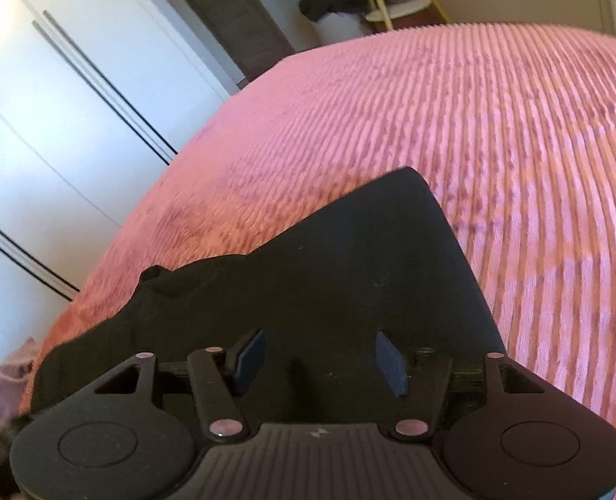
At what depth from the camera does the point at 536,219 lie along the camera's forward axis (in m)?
0.166

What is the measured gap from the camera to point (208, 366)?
8.4 centimetres

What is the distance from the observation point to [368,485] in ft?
0.135

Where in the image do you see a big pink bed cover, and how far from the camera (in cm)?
[484, 166], 21.1 cm

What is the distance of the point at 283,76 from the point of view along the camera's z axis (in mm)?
606

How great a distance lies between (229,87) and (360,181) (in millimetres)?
1545

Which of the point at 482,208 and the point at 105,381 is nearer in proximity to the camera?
the point at 105,381

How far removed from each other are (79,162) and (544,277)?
1.580 metres

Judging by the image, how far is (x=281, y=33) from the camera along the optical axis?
2.117 metres

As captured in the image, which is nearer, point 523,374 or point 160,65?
point 523,374

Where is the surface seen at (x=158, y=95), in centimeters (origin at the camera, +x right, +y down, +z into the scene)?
(-72.0, -74.5, 127.5)

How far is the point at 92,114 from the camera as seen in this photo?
1.095 meters

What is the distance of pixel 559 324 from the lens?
0.127 metres

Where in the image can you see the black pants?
[358, 263]

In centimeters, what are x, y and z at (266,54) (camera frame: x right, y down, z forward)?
(-36.5, -167.8, 234.5)

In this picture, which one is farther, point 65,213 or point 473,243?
point 65,213

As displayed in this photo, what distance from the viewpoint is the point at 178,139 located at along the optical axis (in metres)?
1.423

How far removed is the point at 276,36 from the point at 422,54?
92.35 inches

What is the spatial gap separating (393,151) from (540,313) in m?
0.193
